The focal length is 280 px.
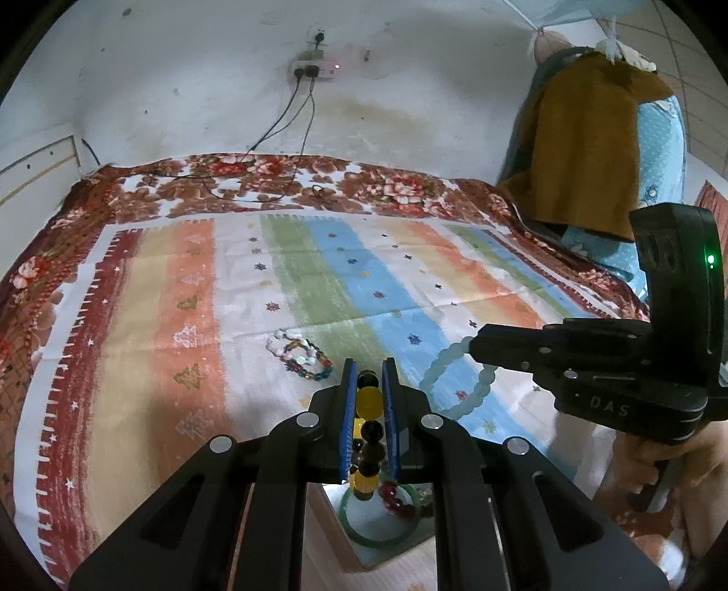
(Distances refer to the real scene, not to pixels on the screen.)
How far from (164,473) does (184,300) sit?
0.270 metres

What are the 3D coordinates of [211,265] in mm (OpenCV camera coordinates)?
(-287, -64, 453)

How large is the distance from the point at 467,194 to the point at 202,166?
3.772ft

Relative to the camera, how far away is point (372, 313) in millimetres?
460

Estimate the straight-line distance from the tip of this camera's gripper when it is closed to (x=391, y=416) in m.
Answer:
0.049

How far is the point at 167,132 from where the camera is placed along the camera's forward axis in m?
0.698

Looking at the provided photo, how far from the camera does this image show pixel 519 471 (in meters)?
0.053

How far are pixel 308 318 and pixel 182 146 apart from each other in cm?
93.7

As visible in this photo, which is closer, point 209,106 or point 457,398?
point 457,398

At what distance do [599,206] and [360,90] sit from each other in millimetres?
1093

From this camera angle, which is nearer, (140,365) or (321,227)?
(140,365)

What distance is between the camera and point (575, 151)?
2.847 ft

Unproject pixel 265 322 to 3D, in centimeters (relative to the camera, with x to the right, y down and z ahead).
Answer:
(-14.7, 3.2, 38.2)

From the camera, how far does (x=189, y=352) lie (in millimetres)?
299

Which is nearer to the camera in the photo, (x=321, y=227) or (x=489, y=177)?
(x=321, y=227)

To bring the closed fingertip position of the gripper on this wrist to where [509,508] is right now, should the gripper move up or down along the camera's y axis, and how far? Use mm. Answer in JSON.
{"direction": "down", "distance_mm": 16}

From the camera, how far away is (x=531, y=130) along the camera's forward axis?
1104 millimetres

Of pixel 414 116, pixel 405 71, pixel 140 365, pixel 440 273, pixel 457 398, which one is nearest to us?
pixel 140 365

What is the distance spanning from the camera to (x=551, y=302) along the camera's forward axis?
678 millimetres

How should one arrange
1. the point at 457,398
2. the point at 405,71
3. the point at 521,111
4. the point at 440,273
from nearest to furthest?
the point at 457,398 < the point at 440,273 < the point at 405,71 < the point at 521,111

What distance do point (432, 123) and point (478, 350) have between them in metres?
1.298

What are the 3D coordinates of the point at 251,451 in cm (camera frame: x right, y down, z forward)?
(-3.4, 4.4, 6.8)

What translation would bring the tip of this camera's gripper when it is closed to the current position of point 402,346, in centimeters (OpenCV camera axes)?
(5.2, 3.4, 28.2)

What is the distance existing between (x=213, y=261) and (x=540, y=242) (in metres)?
1.244

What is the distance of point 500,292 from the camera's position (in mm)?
638

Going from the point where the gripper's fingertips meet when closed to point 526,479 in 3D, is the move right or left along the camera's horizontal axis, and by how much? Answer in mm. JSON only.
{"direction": "right", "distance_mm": 39}

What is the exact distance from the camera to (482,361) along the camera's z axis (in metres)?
0.157
